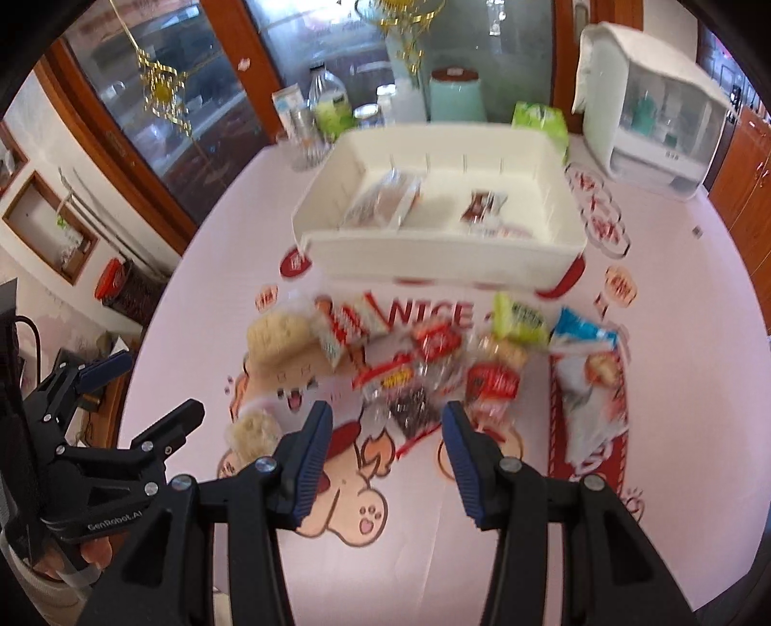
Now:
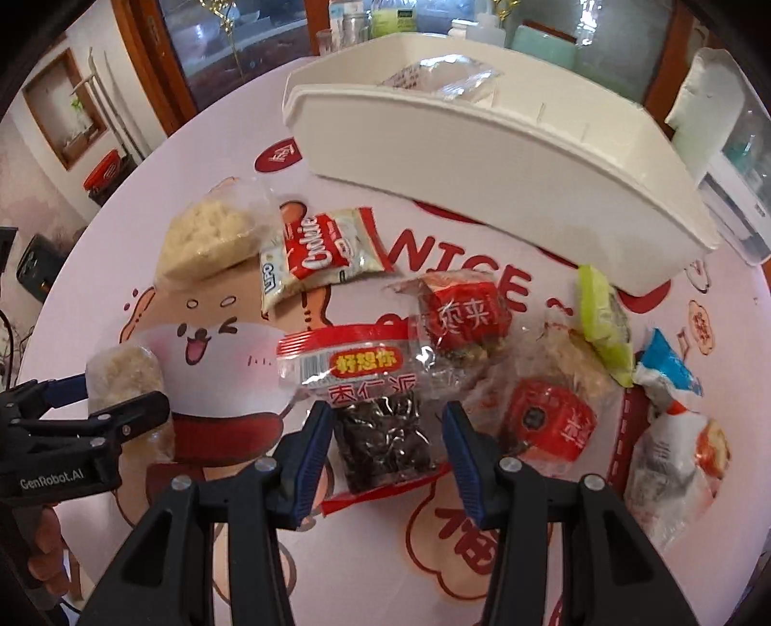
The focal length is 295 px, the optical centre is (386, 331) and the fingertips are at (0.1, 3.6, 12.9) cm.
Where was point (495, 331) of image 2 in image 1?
[451, 348]
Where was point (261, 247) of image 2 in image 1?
[318, 335]
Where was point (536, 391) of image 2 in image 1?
[478, 370]
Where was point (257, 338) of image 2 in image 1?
[332, 384]
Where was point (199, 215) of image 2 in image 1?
[269, 325]
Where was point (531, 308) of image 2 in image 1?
[475, 324]
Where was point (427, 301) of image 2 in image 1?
[415, 342]
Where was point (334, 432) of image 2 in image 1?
[388, 416]
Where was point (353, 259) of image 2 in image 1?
[372, 329]
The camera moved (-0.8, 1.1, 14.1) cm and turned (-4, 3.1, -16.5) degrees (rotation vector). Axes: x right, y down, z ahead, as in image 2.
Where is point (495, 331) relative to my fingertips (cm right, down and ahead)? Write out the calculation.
In image 1: (451, 348)
Lens distortion: small
Corrected for the turn = (451, 348) rotated by (4, -3.1, 16.5) degrees = (430, 343)
Shift in x = 430 − 495 = -65 px
Pixels from centre = 430 − 386 = 44 px
Depth = (focal length × move right − pixels from centre × move ahead) ÷ shift = (295 × (-0.8) − 44 × 14.1) ÷ (-65) = (-236 − 620.4) ÷ (-65) = -856.4 ÷ (-65) = 13.2 cm
Right of the camera ≈ 5.1 cm
Down from the camera ≈ 0.0 cm
From the fingertips = (right, down, depth) − fingertips = (5.1, 0.0, 13.2) − (0.1, 3.6, 12.9) = (5.0, -3.6, 0.3) cm
Would the fingertips close on that exact spot? no
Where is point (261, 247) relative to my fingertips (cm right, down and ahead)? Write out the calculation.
In image 1: (318, 335)
Lens distortion: too large to triangulate
Estimated depth ≈ 16.4 cm
Right of the camera ≈ -7.6 cm
Down from the camera ≈ -5.1 cm
From the fingertips = (right, down, depth) − fingertips = (-7.6, -5.1, 16.4) − (0.1, 3.6, 12.9) = (-7.7, -8.7, 3.5) cm
Would the fingertips close on that exact spot? no
